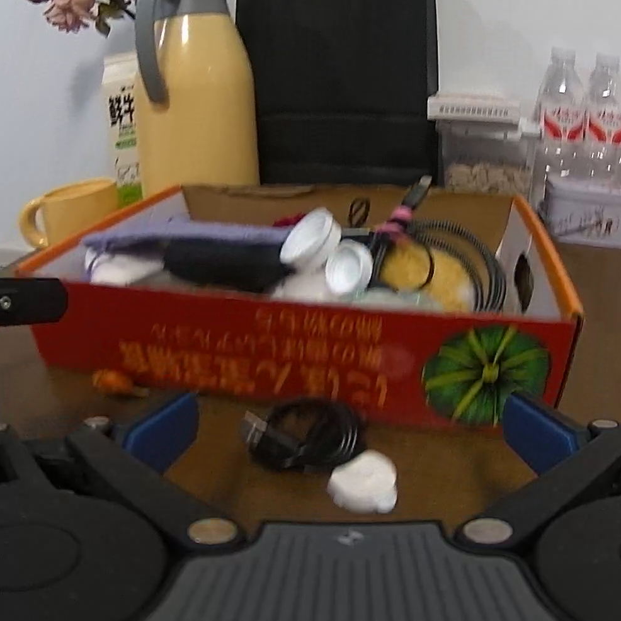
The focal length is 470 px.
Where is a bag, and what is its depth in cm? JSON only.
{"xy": [342, 46], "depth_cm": 50.3}
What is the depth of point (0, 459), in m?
0.067
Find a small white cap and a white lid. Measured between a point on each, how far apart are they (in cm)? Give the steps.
Small white cap: pixel (363, 486), depth: about 18.4 cm
White lid: pixel (311, 242), depth: about 28.1 cm
Difference across the image: about 11.4 cm
Depth difference = 28.1 - 18.4 = 9.7 cm
Distance = sqrt(difference across the image^2 + depth difference^2) = sqrt(11.4^2 + 9.7^2) = 15.0 cm
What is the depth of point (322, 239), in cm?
28.1
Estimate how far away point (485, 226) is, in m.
0.402
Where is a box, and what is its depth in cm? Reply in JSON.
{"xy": [591, 213], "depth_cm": 47.1}
